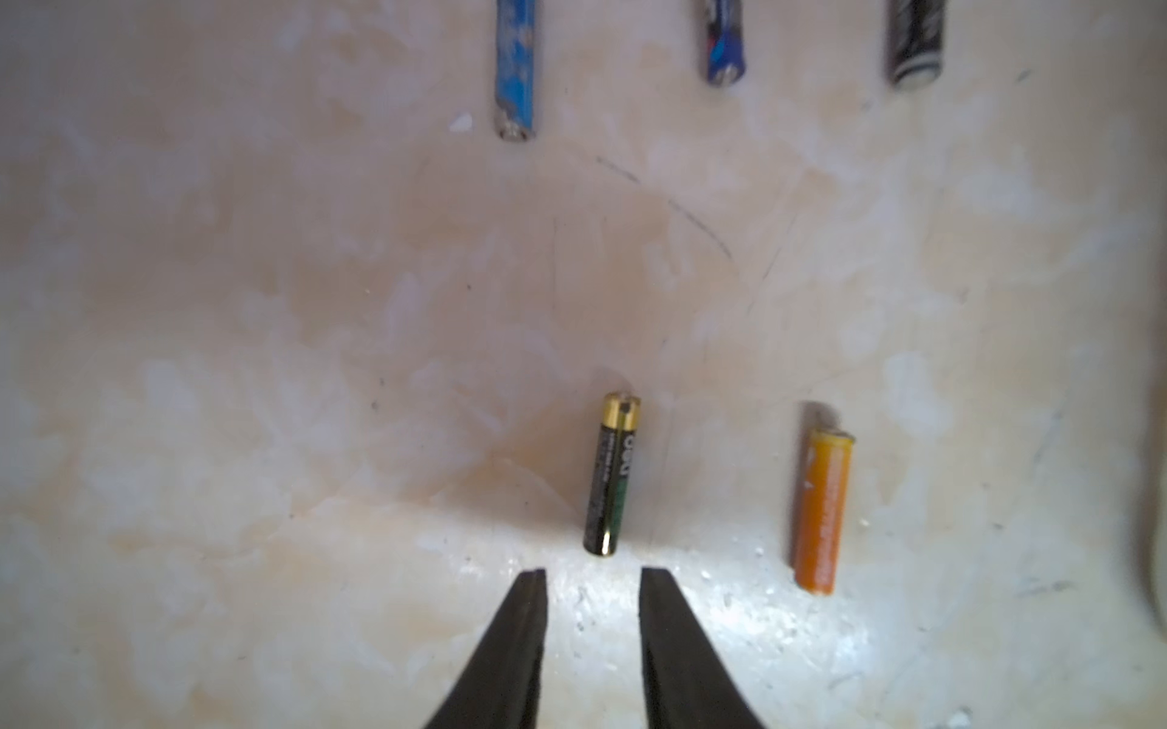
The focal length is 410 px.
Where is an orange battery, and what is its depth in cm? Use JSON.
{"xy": [828, 444], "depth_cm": 11.2}
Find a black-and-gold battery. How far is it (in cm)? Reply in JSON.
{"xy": [622, 406], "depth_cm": 11.8}
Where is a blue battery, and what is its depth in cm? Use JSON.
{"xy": [508, 97], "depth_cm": 11.1}
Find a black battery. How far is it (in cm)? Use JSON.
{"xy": [926, 44], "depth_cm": 10.6}
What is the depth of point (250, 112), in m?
0.126
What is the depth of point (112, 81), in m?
0.128
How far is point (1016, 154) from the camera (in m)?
0.113
